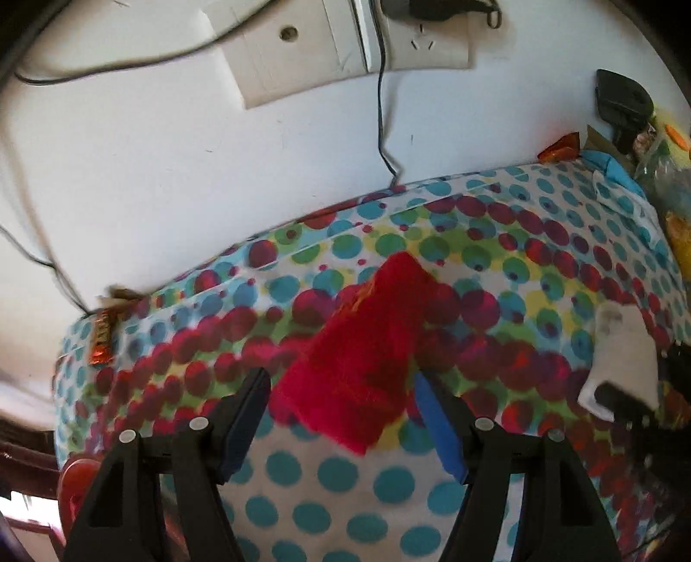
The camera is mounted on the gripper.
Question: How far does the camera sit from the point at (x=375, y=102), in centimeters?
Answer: 15

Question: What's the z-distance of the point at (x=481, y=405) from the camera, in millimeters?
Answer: 134

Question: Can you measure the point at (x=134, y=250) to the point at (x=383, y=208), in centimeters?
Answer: 23

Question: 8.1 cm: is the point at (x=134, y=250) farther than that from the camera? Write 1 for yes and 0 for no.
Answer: 1

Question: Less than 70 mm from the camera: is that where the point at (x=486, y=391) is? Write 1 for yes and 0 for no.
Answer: 0

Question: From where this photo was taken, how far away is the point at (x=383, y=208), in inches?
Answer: 9

